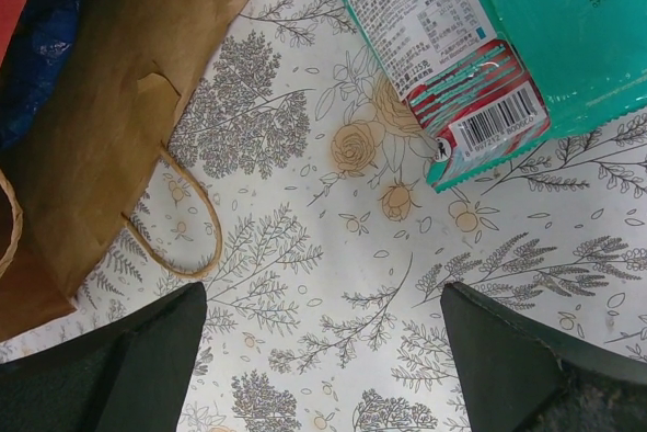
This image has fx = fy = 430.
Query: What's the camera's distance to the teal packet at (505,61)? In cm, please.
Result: About 17.6 cm.
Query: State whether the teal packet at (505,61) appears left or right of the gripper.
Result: Right.
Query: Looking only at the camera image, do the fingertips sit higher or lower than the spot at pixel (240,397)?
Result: Higher.
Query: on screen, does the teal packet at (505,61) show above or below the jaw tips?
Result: Above.
